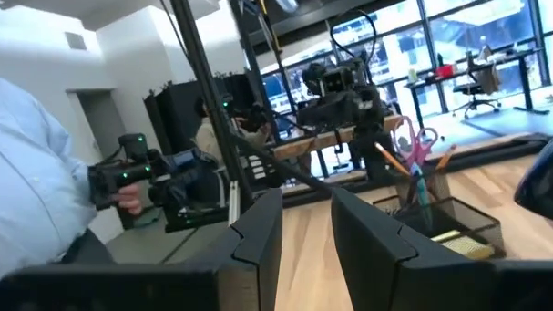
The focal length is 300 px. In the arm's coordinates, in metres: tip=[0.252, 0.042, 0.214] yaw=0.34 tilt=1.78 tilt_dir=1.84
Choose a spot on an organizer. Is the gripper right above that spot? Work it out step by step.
Organizer: pixel (442, 218)
Spot straight below the gripper: below the picture
Offset right in the picture ≈ 0.186 m
Offset up in the picture ≈ 0.350 m
Picture right, in the arm's axes = (cos(yaw), sin(yaw)) = (cos(0.34), sin(0.34)) = (0.943, 0.333)
Picture up, in the arm's axes = (-sin(yaw), cos(yaw)) = (-0.333, 0.943)
Move = offset right × picture right + offset up × picture up = 0.186 × (0.943, 0.333) + 0.350 × (-0.333, 0.943) = (0.059, 0.392) m
Goal = tip + move = (0.252, 0.042) + (0.059, 0.392) = (0.311, 0.434) m
Distance to move = √(0.059² + 0.392²) = 0.396 m
Lined up (within 0.02 m)? 0.396 ≥ 0.02, so no
